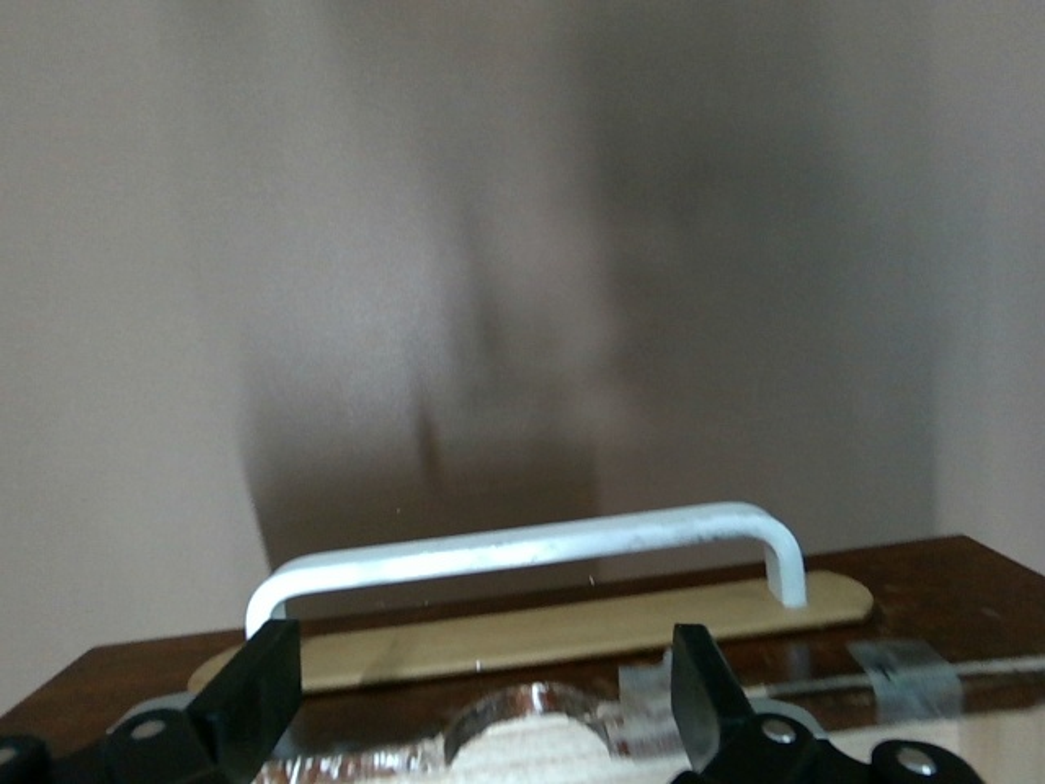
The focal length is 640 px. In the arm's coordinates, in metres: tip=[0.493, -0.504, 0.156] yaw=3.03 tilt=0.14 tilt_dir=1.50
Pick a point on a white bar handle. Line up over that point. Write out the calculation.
White bar handle: at (529, 554)
Where the gripper would land: (505, 445)
Gap right in the image ~ 0.012 m
Gap up in the image ~ 0.011 m (as if seen from straight overhead; perspective puts the point's pixel below the landing spot)
Image right, in the arm's axes = (cos(yaw), sin(yaw)) = (cos(3.03), sin(3.03)) = (-0.994, 0.111)
Image up, in the arm's axes = (-sin(yaw), cos(yaw)) = (-0.111, -0.994)
Move = gap right * image right + gap up * image up = 0.012 * (-0.994, 0.111) + 0.011 * (-0.111, -0.994) = (-0.013, -0.010) m
Target = tip + move = (0.493, -0.504) + (-0.013, -0.010) = (0.480, -0.514) m
Length of the move = sqrt((-0.013)**2 + (-0.010)**2) = 0.016 m
Already lined up (within 0.02 m)? 0.016 < 0.02, so yes
